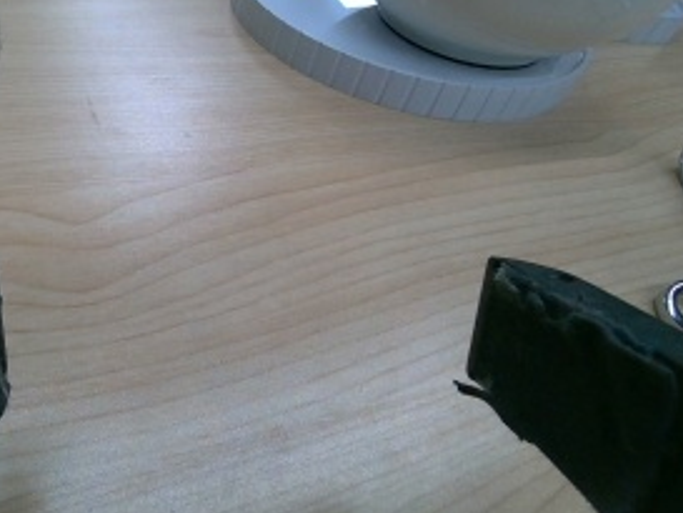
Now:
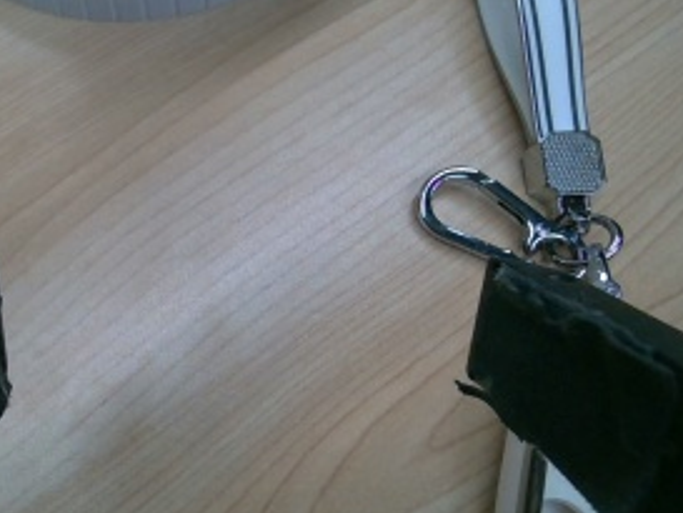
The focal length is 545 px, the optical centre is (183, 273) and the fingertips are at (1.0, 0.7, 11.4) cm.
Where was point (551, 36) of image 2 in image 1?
out of view
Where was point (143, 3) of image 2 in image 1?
[383, 88]
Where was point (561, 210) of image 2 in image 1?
out of view
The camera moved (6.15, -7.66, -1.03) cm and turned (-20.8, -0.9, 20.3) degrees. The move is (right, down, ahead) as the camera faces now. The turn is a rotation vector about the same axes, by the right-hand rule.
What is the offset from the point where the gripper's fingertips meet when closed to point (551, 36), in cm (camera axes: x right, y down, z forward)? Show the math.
Match in image 1: out of view, so can't triangulate
Depth: about 15.2 cm
Right of the camera: about 10.4 cm
Down from the camera: about -6.7 cm
From the fingertips = (right, down, depth) - fingertips = (10.4, -6.7, 15.2) - (1.0, 0.7, 11.4) = (9.4, -7.4, 3.8) cm
Between the fingers? no
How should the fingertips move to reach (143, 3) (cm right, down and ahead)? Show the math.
Match in image 1: (383, 88)
Lens distortion: small
Corrected for the turn = (383, 88) rotated by (20.8, 0.9, -20.3) degrees = (307, -259)
Disparity in y = -259 - 3 = -262 px
Pixels from centre = -259 - 273 = -532 px
Depth = (focal length * move down - pixels from centre * move ahead) / disparity = (545 * (-7.66) - (-532) * (-1.03)) / (-262) = (-4174.7 - 547.96) / (-262) = -4722.66 / (-262) = 18.0 cm
Right of the camera = (x - centre x) * depth / focal length = (143 - 183) * 18.0 / 545 = -1.3 cm
Down from the camera = (y - centre y) * depth / focal length = (3 - 273) * 18.0 / 545 = -8.9 cm
From the fingertips = (right, down, depth) - fingertips = (-1.3, -8.9, 18.0) - (1.0, 0.7, 11.4) = (-2.3, -9.6, 6.6) cm
Between the fingers? no
